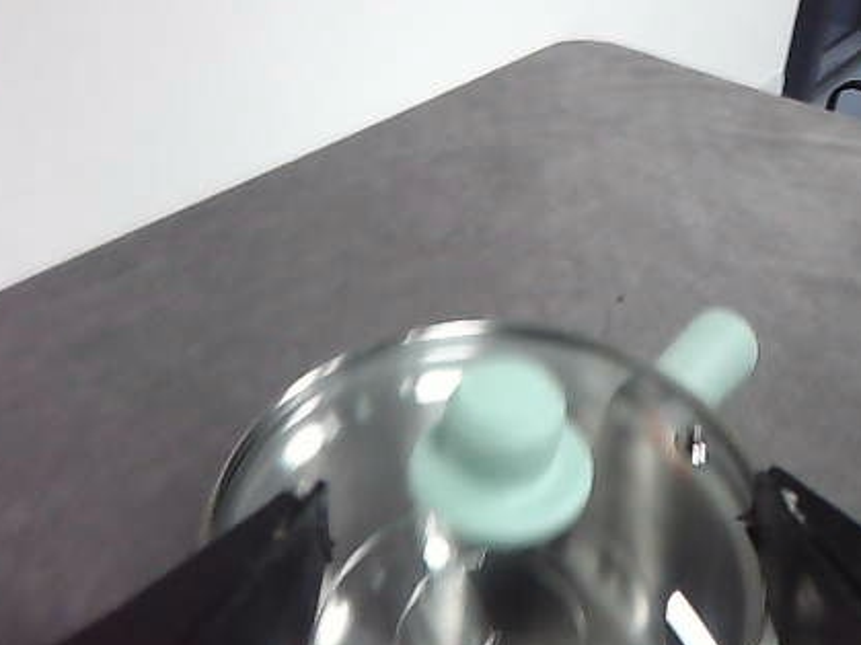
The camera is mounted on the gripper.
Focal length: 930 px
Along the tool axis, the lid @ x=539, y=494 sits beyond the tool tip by 100mm.
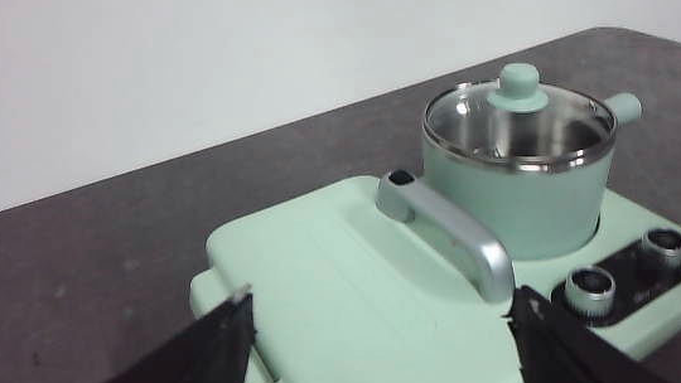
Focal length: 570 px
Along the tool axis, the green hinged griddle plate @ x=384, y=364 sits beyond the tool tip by 169mm.
